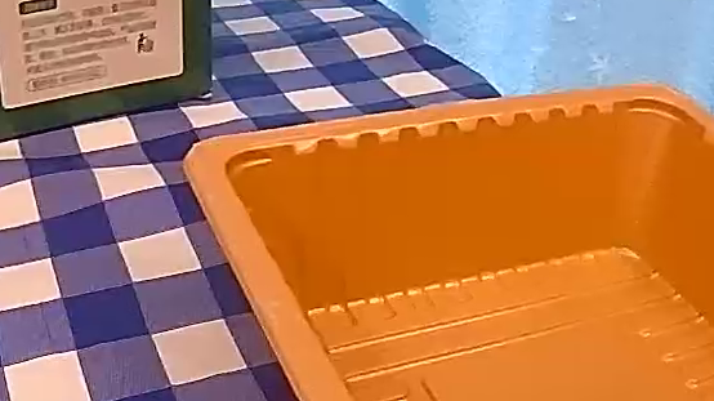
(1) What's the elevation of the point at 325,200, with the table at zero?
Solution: ~4.0 cm.
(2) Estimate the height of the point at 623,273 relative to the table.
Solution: ~0.0 cm.
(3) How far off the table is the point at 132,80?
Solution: ~1.7 cm.
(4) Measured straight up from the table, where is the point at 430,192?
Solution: ~3.6 cm.
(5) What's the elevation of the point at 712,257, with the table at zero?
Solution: ~2.2 cm.
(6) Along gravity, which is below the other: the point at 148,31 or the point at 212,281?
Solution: The point at 212,281.
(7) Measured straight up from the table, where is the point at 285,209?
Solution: ~3.9 cm.
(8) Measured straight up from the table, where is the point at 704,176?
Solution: ~4.5 cm.
